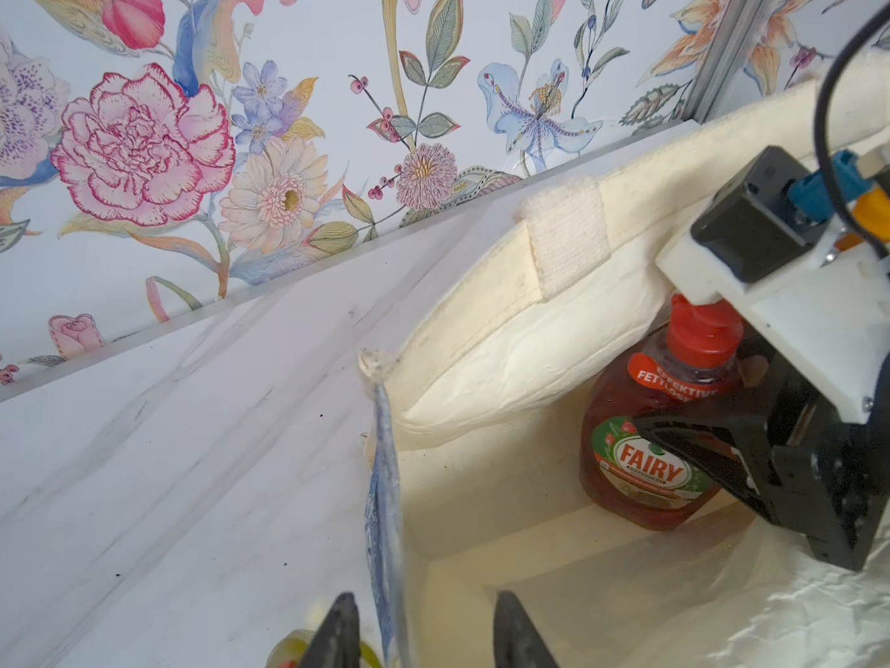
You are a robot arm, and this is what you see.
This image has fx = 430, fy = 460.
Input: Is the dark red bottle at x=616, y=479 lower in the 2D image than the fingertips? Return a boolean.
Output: False.
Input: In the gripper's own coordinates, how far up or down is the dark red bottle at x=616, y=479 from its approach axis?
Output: It's 9.9 centimeters down.
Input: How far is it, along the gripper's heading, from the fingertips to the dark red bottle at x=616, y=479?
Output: About 16.3 centimeters.
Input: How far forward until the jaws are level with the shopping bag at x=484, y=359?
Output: That'd be 12.5 centimeters.
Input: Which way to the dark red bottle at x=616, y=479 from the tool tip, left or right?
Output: Right, judging by the image.
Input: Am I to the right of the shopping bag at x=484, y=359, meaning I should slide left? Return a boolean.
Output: False
